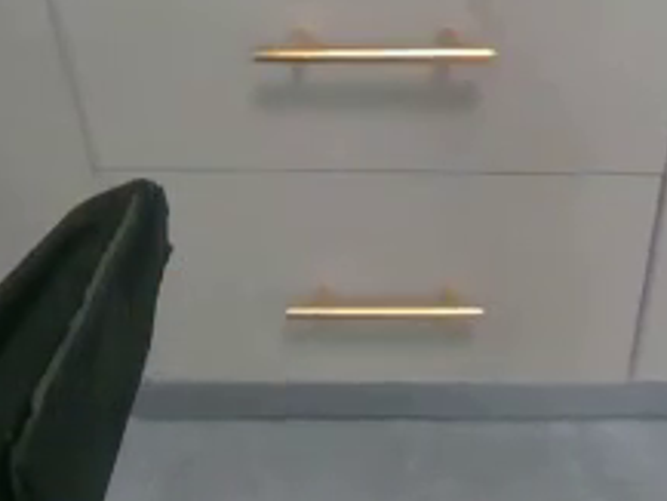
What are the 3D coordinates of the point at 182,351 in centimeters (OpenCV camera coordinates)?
(-12.3, 8.6, 87.2)

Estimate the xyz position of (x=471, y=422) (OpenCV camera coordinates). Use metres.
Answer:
(0.130, 0.160, 0.923)

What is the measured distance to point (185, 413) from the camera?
0.982 metres

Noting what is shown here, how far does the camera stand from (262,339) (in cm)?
85.2

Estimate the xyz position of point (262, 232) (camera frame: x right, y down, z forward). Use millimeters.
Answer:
(-50, -13, 772)

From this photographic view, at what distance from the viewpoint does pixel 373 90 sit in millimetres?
681

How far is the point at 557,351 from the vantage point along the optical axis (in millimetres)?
840

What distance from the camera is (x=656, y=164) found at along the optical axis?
0.703 m

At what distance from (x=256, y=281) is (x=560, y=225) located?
24.2 centimetres

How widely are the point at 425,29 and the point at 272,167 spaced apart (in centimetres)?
15.7

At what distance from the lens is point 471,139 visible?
2.298 feet

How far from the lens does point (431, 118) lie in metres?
0.692

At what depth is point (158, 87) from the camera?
2.274 feet

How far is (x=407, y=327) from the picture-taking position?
83.1cm

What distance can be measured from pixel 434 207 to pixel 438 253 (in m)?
0.046

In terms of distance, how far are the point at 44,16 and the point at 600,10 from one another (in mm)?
354

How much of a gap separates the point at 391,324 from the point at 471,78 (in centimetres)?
24.3
